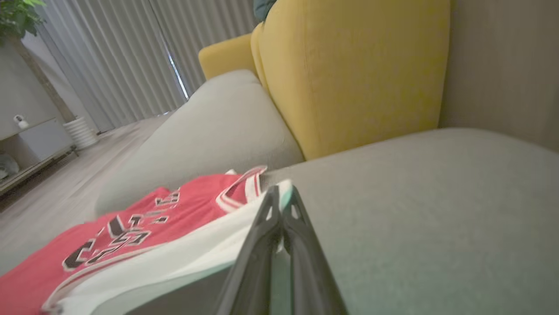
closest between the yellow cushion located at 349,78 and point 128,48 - the yellow cushion located at 349,78
